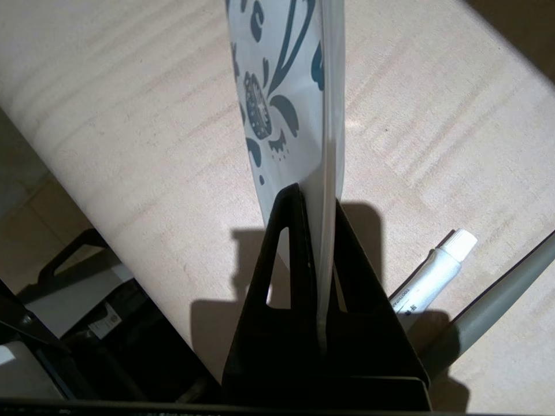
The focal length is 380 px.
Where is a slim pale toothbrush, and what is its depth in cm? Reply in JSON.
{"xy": [537, 266], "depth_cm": 15.4}
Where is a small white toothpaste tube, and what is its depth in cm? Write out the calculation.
Pixel: (436, 271)
Endpoints: (422, 263), (447, 284)
Size in the image = sqrt((447 - 422)^2 + (284 - 263)^2) = 33 px
Real size ≈ 1.3 cm
Distance from the camera = focal length * real size / size in the image = 380 * 1.3 / 33 = 15.0 cm
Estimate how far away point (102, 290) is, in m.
0.705
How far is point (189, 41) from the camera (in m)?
0.182
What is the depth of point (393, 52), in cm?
17.2
